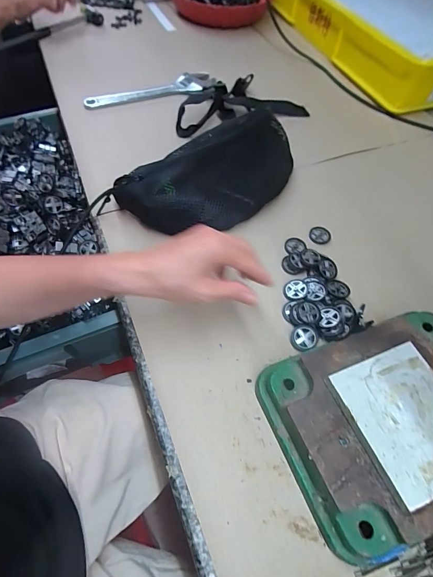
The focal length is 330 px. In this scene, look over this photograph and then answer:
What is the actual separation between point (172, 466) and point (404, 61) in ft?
2.223

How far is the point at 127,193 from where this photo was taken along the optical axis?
0.402 metres

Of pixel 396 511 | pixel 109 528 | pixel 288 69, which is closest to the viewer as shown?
pixel 396 511

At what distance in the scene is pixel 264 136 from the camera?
46.6cm

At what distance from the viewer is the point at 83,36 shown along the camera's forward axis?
0.695 metres

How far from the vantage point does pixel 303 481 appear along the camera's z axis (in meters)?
0.293

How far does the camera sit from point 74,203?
0.448 metres

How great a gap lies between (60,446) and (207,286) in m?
0.297

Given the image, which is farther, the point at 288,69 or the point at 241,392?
the point at 288,69

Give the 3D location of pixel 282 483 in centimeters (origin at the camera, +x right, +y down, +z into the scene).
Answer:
(5.6, 17.4, 30.0)

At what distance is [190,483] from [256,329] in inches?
6.58

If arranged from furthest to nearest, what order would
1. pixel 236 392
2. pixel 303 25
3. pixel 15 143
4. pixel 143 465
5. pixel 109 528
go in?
1. pixel 303 25
2. pixel 15 143
3. pixel 143 465
4. pixel 109 528
5. pixel 236 392

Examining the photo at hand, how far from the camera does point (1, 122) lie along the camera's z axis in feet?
1.982

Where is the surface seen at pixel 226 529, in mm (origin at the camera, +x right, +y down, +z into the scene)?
(6, 201, 275)

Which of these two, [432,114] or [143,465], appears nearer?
[143,465]

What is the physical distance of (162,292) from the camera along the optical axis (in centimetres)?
28.7

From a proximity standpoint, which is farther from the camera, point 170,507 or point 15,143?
point 170,507

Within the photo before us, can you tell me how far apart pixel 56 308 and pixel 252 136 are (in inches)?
13.21

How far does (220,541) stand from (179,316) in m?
0.209

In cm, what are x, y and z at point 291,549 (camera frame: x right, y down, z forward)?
(5.9, 21.3, 27.6)

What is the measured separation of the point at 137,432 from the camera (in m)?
0.438

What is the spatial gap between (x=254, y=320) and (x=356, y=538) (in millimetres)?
204

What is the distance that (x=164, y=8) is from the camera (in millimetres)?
771
